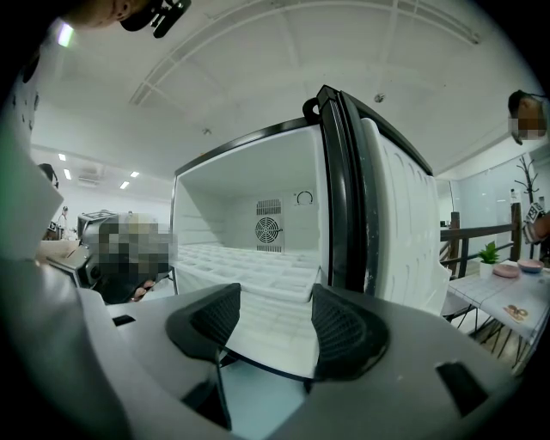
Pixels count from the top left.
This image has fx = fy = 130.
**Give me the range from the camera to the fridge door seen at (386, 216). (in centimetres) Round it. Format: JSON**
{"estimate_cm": 10}

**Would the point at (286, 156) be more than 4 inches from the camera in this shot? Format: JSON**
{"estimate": true}

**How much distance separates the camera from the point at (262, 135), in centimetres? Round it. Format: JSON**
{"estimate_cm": 19}

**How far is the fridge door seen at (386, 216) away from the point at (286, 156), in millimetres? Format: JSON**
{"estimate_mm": 191}

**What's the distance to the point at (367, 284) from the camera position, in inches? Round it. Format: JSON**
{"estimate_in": 4}

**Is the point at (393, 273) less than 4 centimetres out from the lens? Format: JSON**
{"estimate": false}

